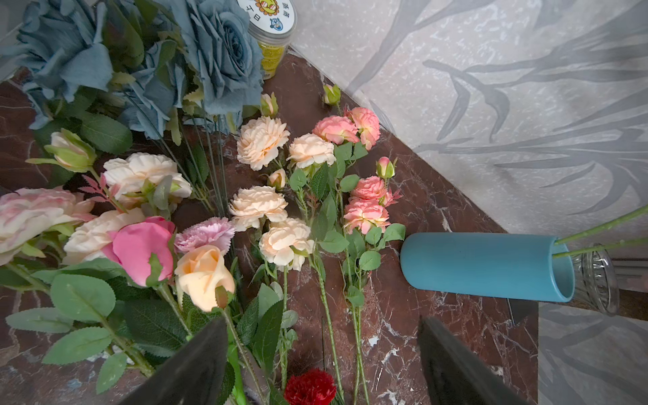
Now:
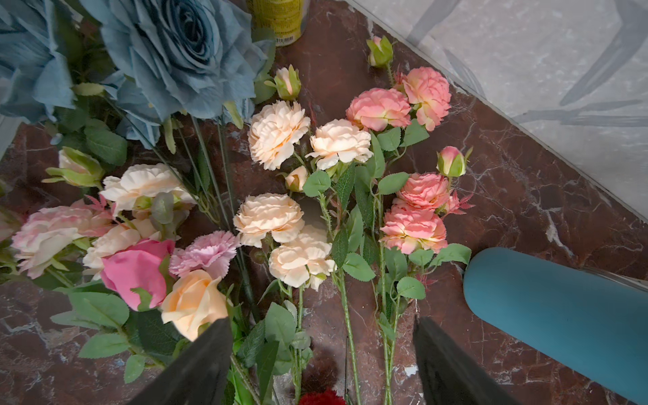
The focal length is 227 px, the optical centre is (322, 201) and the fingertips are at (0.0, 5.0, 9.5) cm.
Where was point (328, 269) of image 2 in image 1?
[309, 248]
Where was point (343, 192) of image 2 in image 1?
[318, 185]
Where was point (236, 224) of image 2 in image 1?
[233, 210]
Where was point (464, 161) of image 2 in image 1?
[393, 167]
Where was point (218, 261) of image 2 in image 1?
[220, 239]
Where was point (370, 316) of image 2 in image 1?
[338, 296]
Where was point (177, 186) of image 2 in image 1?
[178, 174]
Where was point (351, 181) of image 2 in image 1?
[324, 177]
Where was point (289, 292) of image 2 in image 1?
[274, 276]
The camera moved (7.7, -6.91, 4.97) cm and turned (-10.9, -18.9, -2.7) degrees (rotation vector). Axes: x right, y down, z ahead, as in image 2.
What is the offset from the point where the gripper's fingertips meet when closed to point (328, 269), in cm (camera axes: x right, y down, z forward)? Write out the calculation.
Same point in image 1: (309, 248)
Lens distortion: small
Without the rotation = (309, 248) rotated by (10.9, 18.9, 2.7) degrees = (384, 206)
Shift in y = 206 − 269 = -63 px
Pixels from centre = 206 − 201 = 5 px
Depth = (focal length × move down − pixels from centre × move ahead) / shift = (227 × (-6.91) − 5 × 4.97) / (-63) = (-1568.57 − 24.85) / (-63) = -1593.42 / (-63) = 25.3 cm
Right of the camera ≈ 0.7 cm
Down from the camera ≈ 7.1 cm
From the fingertips = (right, down, depth) − fingertips = (0.7, 7.1, 25.3) − (0.0, 5.0, 9.5) = (0.7, 2.1, 15.8) cm
Between the fingers? no
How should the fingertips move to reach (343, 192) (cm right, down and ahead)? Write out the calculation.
Same point in image 1: (318, 185)
Lens distortion: small
Without the rotation = (318, 185) rotated by (10.9, 18.9, 2.7) degrees = (399, 140)
Shift in x = 399 − 343 = 56 px
Pixels from centre = 399 − 322 = 77 px
Depth = (focal length × move right − pixels from centre × move ahead) / shift = (227 × 7.7 − 77 × 4.97) / 56 = (1747.9 − 382.69) / 56 = 1365.21 / 56 = 24.4 cm
Right of the camera = (x − centre x) × depth / focal length = (343 − 322) × 24.4 / 227 = 2.3 cm
Down from the camera = (y − centre y) × depth / focal length = (192 − 201) × 24.4 / 227 = -1.0 cm
From the fingertips = (right, down, depth) − fingertips = (2.3, -1.0, 24.4) − (0.0, 5.0, 9.5) = (2.3, -6.0, 14.9) cm
Between the fingers? no
